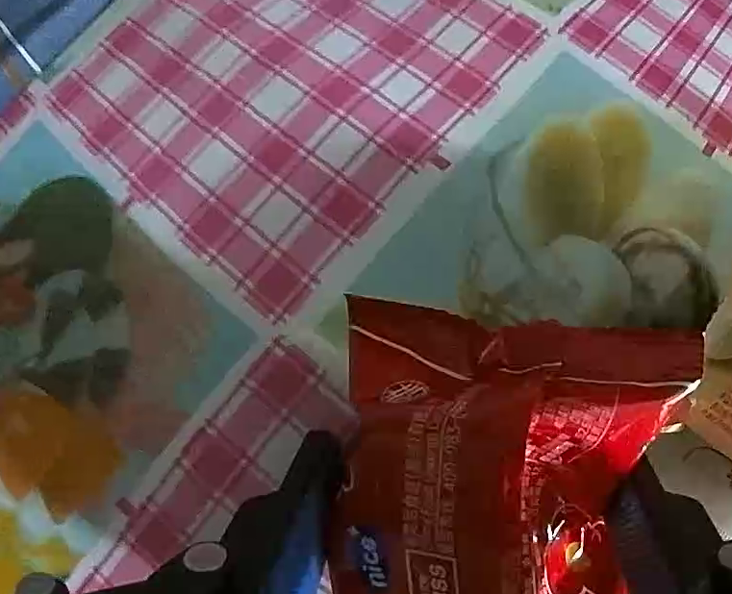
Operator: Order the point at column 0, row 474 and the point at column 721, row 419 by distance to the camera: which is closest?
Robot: point at column 721, row 419
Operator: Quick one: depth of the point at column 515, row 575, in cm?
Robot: 8.7
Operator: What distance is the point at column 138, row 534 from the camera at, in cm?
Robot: 13.4
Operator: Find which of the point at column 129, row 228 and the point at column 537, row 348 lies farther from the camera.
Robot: point at column 129, row 228
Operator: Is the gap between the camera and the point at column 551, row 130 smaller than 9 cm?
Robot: No
